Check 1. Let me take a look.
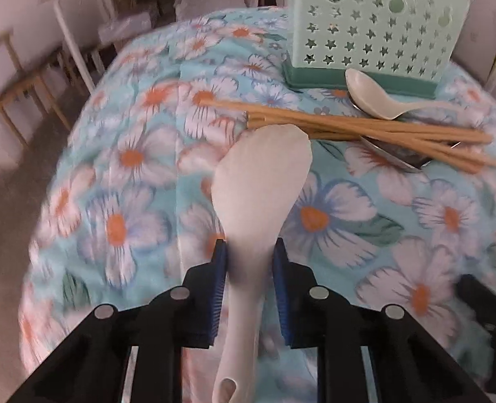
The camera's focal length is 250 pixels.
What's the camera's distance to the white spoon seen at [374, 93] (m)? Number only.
0.192

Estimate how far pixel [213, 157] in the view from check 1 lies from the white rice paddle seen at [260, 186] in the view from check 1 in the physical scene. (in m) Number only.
0.044

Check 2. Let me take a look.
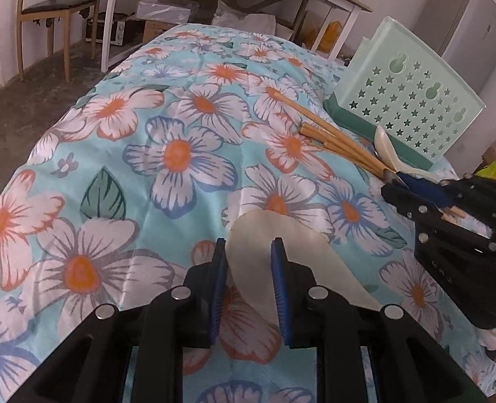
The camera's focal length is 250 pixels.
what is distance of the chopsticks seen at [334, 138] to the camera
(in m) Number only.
0.210

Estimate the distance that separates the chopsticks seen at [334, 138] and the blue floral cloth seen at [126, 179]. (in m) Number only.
0.173

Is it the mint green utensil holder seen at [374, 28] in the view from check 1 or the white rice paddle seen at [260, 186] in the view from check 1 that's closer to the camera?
white rice paddle

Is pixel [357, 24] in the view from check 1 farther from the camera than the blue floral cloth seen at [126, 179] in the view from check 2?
Yes

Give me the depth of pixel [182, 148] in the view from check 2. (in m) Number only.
0.144

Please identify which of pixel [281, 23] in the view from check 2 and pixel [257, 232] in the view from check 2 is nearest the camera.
pixel [257, 232] in the view from check 2

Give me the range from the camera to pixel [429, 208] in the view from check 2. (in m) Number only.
0.146

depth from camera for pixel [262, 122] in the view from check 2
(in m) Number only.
0.195

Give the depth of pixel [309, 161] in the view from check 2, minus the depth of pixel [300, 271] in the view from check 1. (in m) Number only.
0.095

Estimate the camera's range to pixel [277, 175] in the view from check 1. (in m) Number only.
0.144

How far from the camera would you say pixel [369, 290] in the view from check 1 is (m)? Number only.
0.113

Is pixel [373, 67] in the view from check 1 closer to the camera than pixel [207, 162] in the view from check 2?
No

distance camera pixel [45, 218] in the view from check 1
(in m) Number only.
0.153

